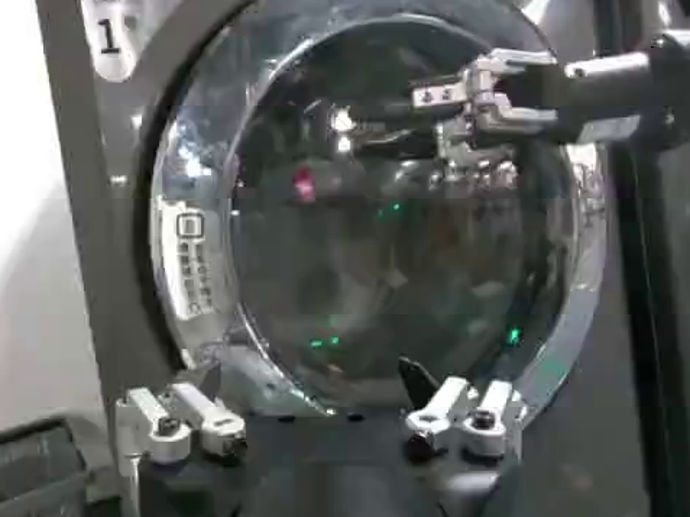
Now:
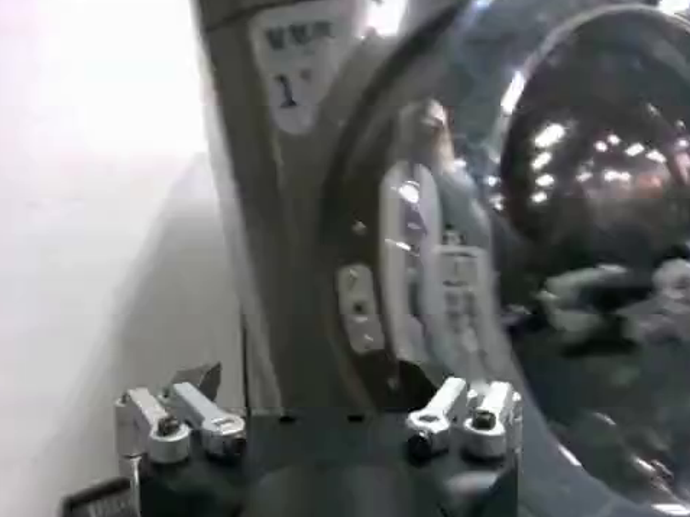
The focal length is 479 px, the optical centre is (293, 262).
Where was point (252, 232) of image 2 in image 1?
[72, 178]
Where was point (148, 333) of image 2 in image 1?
[28, 291]
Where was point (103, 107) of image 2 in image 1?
out of view
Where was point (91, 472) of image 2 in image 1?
out of view
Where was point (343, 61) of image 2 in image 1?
[170, 12]
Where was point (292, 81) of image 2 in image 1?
[116, 26]
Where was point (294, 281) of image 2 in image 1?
[111, 229]
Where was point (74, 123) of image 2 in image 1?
out of view
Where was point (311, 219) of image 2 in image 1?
[131, 168]
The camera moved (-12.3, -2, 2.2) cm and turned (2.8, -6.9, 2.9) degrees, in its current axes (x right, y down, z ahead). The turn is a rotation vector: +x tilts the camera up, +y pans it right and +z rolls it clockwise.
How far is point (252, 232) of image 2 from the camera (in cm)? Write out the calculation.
Same point in image 1: (72, 178)
Lens distortion: small
With the camera's turn undone = (72, 178) rotated by (-2.8, 6.9, -2.9) degrees = (137, 215)
Shift in x = 137 − 252 = -115 px
Pixels from centre = 137 − 293 = -156 px
Depth = (focal length × move right − pixels from centre × move ahead) / shift = (479 × (-12.3) − (-156) × 2.2) / (-115) = (-5891.7 − (-343.2)) / (-115) = -5548.5 / (-115) = 48.2 cm
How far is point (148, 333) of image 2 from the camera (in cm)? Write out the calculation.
Same point in image 1: (28, 291)
Lens distortion: small
With the camera's turn undone = (28, 291) rotated by (-2.8, 6.9, -2.9) degrees = (100, 324)
Shift in x = 100 − 148 = -48 px
Pixels from centre = 100 − 293 = -193 px
Depth = (focal length × move right − pixels from centre × move ahead) / shift = (479 × (-12.3) − (-193) × 2.2) / (-48) = (-5891.7 − (-424.6)) / (-48) = -5467.1 / (-48) = 113.9 cm
